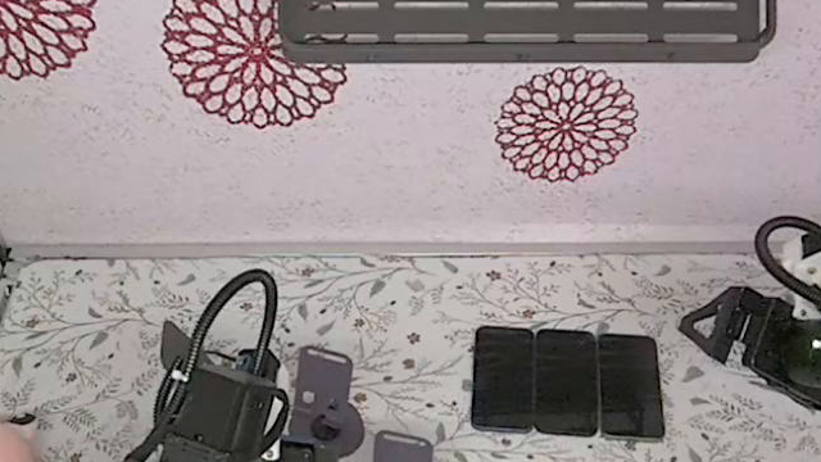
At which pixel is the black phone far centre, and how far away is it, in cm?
(506, 362), 113.0 cm
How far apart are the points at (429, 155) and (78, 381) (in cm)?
50.0
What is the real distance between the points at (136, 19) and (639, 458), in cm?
72.3
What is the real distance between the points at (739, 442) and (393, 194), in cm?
51.8
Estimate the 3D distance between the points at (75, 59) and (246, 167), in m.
0.232
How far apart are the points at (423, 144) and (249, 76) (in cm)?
22.4
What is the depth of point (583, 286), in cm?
121.1
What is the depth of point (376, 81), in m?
1.100
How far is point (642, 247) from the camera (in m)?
1.267
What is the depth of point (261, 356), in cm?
78.4
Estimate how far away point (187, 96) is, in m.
1.109
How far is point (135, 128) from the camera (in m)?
1.135
